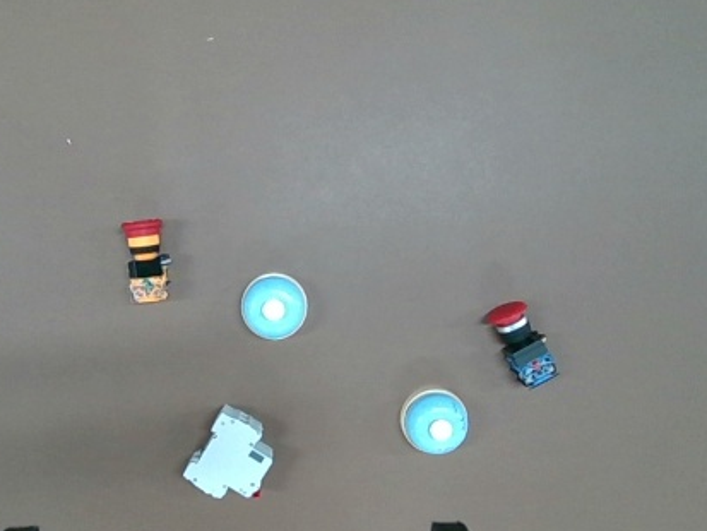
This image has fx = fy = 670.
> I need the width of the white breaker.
6.4 centimetres.
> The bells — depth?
61.7 centimetres.
